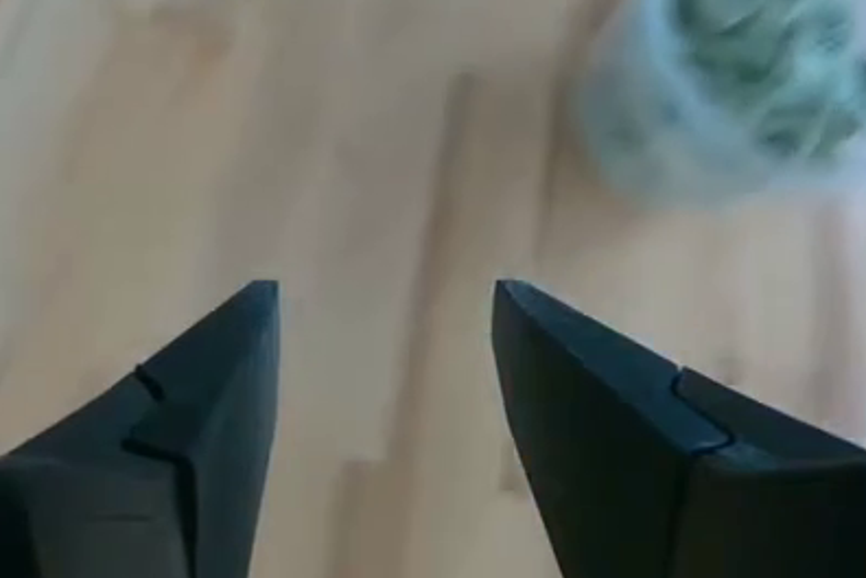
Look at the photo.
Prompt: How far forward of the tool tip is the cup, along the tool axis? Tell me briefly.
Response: Estimated 12.3 centimeters.

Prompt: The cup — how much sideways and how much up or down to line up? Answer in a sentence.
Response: Slide 12.8 centimeters right and 2.5 centimeters up.

